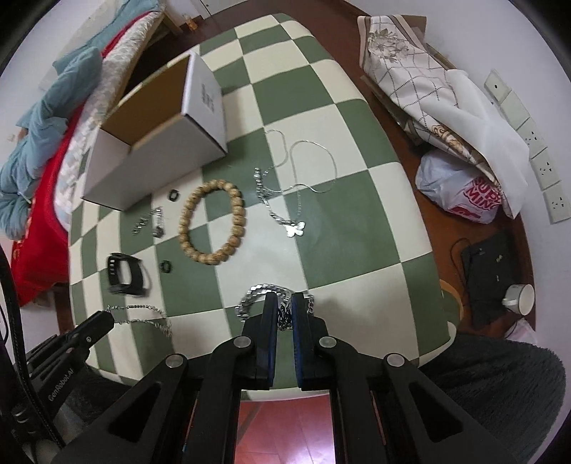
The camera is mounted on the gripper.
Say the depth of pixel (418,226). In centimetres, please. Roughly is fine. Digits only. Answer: 15
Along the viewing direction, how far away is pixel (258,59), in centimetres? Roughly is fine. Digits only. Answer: 22
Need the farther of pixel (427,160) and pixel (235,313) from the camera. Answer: pixel (427,160)
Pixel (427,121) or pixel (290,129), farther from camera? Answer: pixel (427,121)
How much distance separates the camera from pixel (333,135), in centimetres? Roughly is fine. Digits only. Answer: 18
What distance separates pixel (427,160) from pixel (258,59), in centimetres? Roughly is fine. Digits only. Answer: 51
